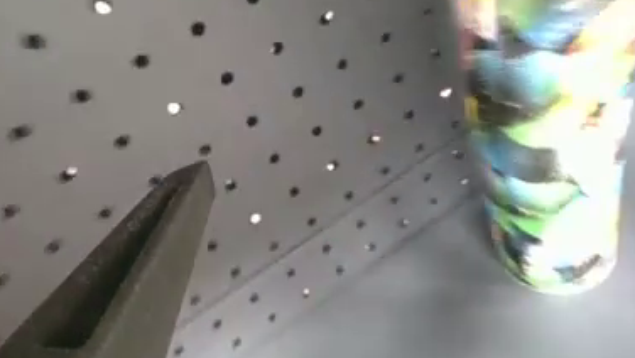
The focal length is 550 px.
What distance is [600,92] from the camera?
20.7 centimetres

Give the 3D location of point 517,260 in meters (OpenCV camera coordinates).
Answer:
(0.113, 0.045, 0.298)

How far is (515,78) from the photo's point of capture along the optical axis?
20.7cm

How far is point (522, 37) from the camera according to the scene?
0.636 ft

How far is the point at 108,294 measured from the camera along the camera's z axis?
9.4 centimetres

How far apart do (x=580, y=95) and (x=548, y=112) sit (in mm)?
13

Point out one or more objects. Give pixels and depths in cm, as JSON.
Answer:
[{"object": "chip can", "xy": [553, 108], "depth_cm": 21.1}]

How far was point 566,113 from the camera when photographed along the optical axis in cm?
21.2

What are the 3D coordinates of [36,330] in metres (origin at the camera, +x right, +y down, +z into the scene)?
(-0.040, 0.022, 0.083)

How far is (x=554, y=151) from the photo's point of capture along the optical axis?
22.6cm

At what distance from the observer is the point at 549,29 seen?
18.7 centimetres

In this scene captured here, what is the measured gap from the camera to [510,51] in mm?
200
